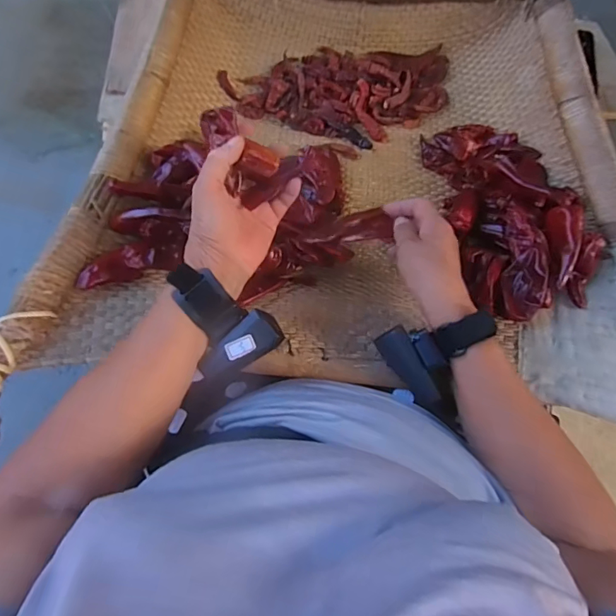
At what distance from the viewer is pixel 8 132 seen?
1172mm

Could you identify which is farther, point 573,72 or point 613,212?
point 573,72

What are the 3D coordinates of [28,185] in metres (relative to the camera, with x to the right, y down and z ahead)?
(-0.716, -0.320, 1.162)

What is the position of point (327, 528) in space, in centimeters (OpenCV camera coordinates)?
(1.0, 10.7, 25.3)

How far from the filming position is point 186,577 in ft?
0.75

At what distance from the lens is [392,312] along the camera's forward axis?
0.51 metres

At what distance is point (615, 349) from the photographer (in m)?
0.48

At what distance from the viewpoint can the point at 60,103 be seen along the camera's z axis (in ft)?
4.11

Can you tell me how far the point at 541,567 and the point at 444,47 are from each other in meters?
0.72

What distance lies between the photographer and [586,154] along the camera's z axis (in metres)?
0.55

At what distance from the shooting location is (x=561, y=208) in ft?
1.68

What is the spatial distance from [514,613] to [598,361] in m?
0.33

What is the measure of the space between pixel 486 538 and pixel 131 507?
0.18 metres

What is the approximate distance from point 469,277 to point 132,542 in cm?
40.8

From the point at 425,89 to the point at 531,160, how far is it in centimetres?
20.7

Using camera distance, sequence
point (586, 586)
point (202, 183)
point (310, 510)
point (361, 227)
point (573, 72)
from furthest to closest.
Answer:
point (573, 72) → point (361, 227) → point (202, 183) → point (586, 586) → point (310, 510)

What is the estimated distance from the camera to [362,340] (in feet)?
1.57

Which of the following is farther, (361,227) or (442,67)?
(442,67)

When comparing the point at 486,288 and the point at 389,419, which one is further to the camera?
the point at 486,288

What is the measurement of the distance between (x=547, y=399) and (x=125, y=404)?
36.8 centimetres

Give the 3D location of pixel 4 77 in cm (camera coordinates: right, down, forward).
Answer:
(-85.3, -65.2, 123.5)

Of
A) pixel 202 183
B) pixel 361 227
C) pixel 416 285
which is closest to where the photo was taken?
pixel 202 183

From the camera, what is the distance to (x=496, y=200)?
572 mm
